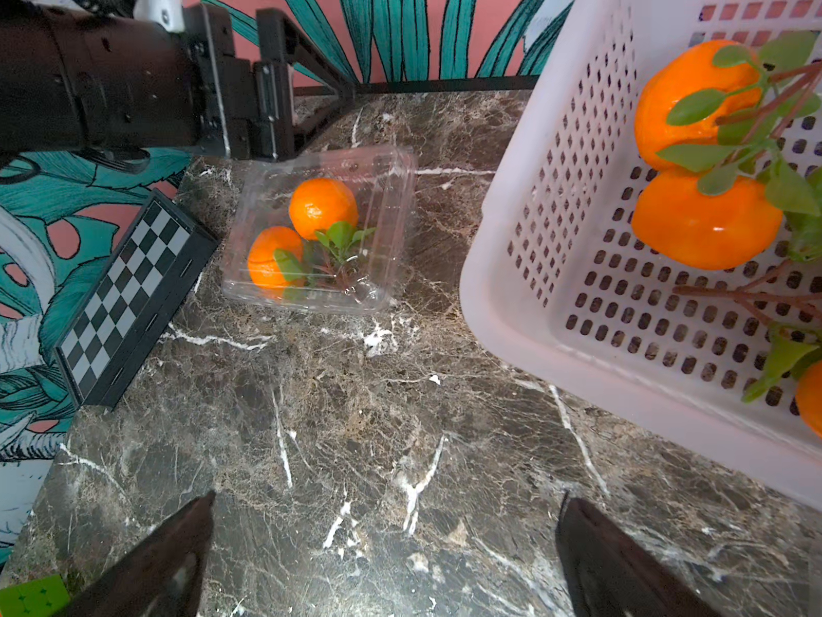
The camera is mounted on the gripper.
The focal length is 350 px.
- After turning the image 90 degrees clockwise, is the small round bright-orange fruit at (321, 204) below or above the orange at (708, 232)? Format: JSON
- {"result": "above"}
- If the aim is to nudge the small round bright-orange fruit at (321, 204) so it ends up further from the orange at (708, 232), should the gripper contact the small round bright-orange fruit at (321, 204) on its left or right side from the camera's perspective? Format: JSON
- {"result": "right"}
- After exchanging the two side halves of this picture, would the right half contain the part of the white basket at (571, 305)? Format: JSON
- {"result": "no"}
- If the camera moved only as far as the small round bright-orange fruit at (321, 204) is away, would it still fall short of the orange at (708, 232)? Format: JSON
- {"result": "no"}
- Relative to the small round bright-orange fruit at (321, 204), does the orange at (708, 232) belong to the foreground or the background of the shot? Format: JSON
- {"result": "the foreground"}
